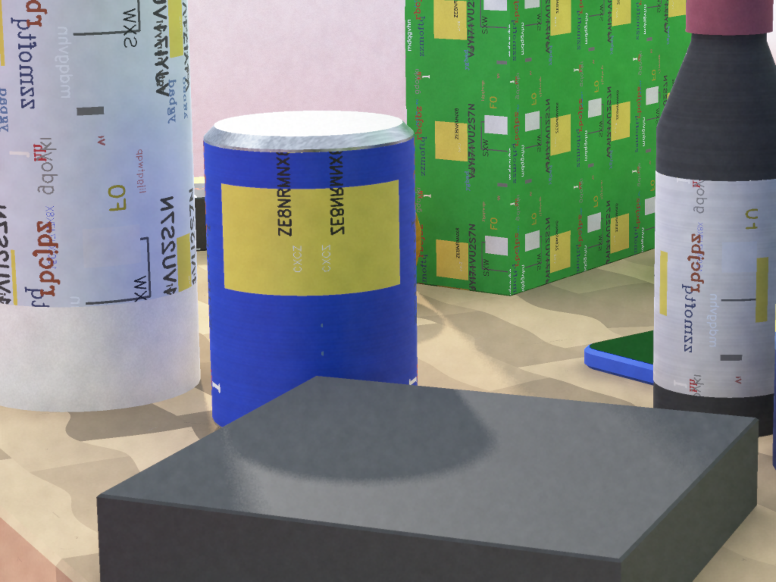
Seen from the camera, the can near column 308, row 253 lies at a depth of 71.7 centimetres.
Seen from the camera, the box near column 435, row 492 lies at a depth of 59.1 centimetres.
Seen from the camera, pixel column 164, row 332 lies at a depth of 80.1 centimetres.
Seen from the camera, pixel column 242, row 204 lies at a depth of 72.0 centimetres.
